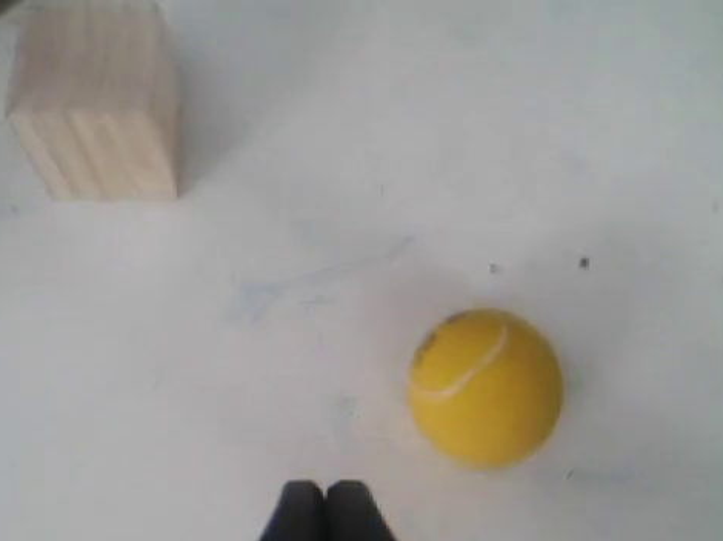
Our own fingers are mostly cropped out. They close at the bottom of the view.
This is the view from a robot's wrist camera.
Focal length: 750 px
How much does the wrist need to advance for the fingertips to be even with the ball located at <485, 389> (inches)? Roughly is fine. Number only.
6

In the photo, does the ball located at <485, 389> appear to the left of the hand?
no

